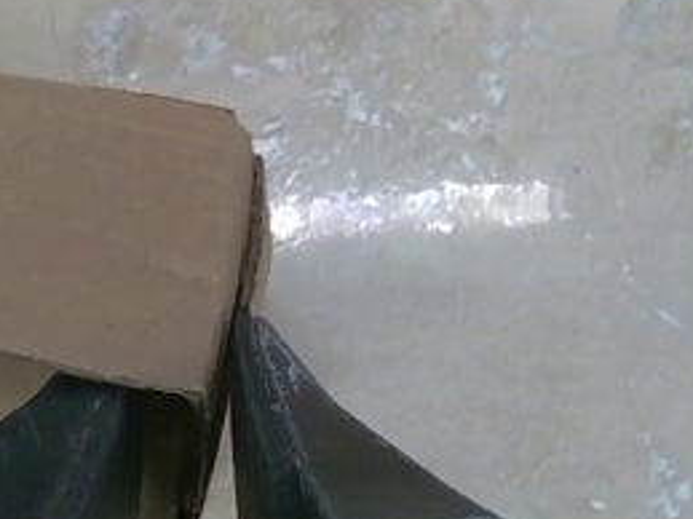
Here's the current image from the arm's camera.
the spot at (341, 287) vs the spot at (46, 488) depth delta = 10.0 in
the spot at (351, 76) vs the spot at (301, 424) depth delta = 9.5 in
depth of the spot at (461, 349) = 13.4 in
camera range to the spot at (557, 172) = 13.7 in
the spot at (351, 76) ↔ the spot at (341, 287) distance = 2.7 in
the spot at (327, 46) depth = 13.6 in
